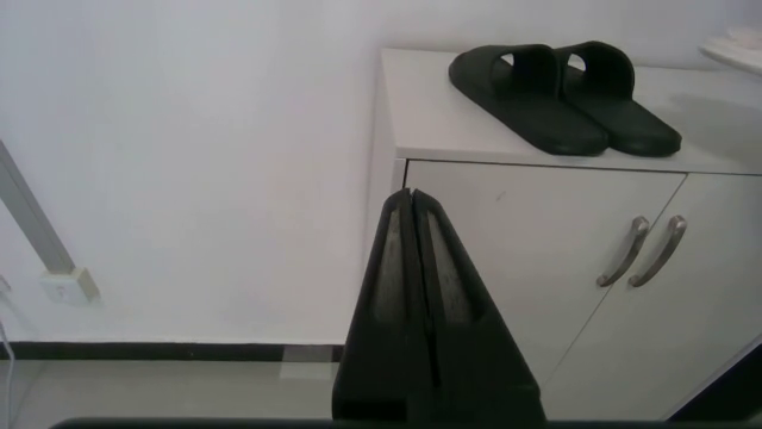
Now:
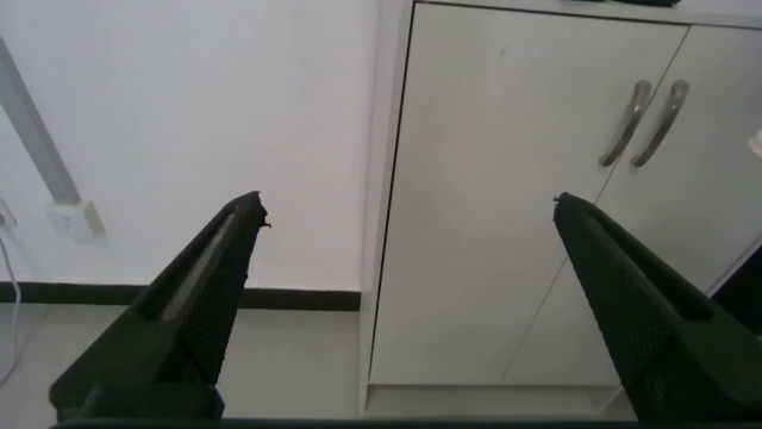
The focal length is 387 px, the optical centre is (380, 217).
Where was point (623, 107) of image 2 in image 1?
[620, 238]
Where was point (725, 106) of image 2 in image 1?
[724, 234]
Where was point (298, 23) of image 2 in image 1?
[292, 108]
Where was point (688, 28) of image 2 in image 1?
[686, 175]
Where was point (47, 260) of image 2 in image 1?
[41, 321]
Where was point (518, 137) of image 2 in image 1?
[513, 267]
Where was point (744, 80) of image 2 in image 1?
[743, 213]
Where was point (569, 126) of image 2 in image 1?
[565, 256]
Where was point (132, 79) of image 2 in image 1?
[125, 160]
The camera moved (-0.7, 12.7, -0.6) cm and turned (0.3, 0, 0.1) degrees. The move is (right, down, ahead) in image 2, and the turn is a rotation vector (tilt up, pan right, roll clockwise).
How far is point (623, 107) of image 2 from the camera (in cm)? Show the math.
In image 1: (620, 238)
Lens distortion: small
Corrected for the turn = (620, 238) rotated by (-0.3, 0, -0.1) degrees = (620, 240)
Shift in y = 240 - 107 = 133 px
Pixels from centre = 240 - 217 = 23 px
Depth = (focal length · move down - pixels from centre · move ahead) / shift = (387 · 12.7 - 23 · (-0.6)) / 133 = (4914.9 - (-13.8)) / 133 = 4928.7 / 133 = 37.1 cm
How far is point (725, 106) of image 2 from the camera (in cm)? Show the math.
In image 1: (724, 234)
Lens distortion: small
Corrected for the turn = (724, 234) rotated by (-0.3, 0, -0.1) degrees = (724, 235)
Shift in y = 235 - 106 = 129 px
Pixels from centre = 235 - 217 = 18 px
Depth = (focal length · move down - pixels from centre · move ahead) / shift = (387 · 12.7 - 18 · (-0.6)) / 129 = (4914.9 - (-10.8)) / 129 = 4925.7 / 129 = 38.2 cm
